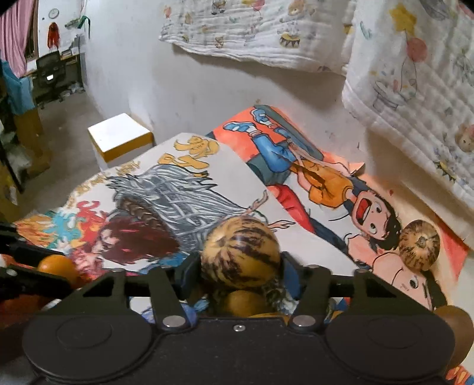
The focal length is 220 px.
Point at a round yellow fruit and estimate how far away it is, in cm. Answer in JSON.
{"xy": [240, 253], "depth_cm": 11.6}
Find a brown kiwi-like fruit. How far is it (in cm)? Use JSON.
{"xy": [418, 246], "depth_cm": 16.2}
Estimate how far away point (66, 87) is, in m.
2.51
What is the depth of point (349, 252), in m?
0.19
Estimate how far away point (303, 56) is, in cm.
22.5
